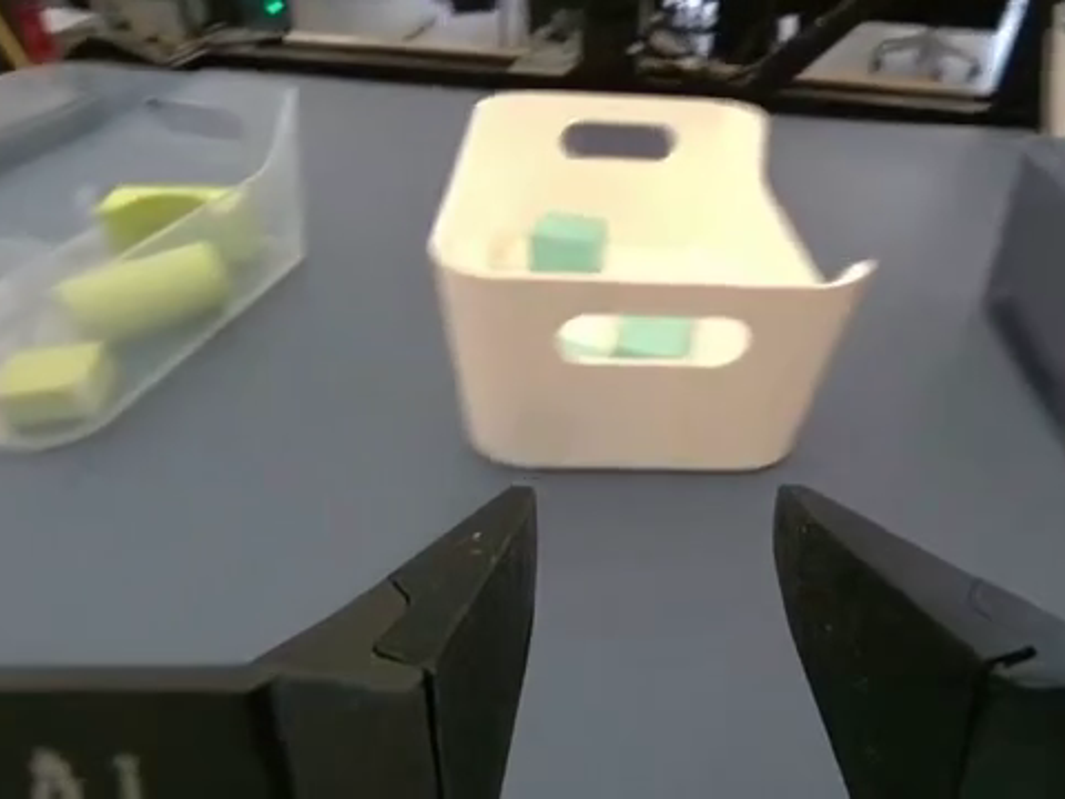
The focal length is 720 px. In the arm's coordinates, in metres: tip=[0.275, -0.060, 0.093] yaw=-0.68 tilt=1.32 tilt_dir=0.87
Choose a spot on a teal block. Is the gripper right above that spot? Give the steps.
Teal block: at (566, 236)
Where the gripper would land: below the picture
Gap right in the picture ≈ -0.018 m
Gap up in the picture ≈ 0.244 m
Picture right, in the arm's axes = (cos(yaw), sin(yaw)) = (cos(-0.68), sin(-0.68)) = (0.778, -0.629)
Picture up, in the arm's axes = (-sin(yaw), cos(yaw)) = (0.629, 0.778)
Move = gap right × picture right + gap up × picture up = -0.018 × (0.778, -0.629) + 0.244 × (0.629, 0.778) = (0.139, 0.201) m
New position = tip + move = (0.275, -0.060) + (0.139, 0.201) = (0.414, 0.141) m
Distance to move = √(0.139² + 0.201²) = 0.244 m
Lined up (within 0.02 m)? 0.244 ≥ 0.02, so no
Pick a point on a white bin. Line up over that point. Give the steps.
White bin: at (704, 256)
Where the gripper would land: below the picture
Gap right in the picture ≈ 0.056 m
Gap up in the picture ≈ 0.287 m
Picture right, in the arm's axes = (cos(yaw), sin(yaw)) = (cos(-0.68), sin(-0.68)) = (0.778, -0.629)
Picture up, in the arm's axes = (-sin(yaw), cos(yaw)) = (0.629, 0.778)
Move = gap right × picture right + gap up × picture up = 0.056 × (0.778, -0.629) + 0.287 × (0.629, 0.778) = (0.224, 0.188) m
New position = tip + move = (0.275, -0.060) + (0.224, 0.188) = (0.499, 0.128) m
Distance to move = √(0.224² + 0.188²) = 0.292 m
Lined up before the move (within 0.02 m)? 0.292 ≥ 0.02, so no
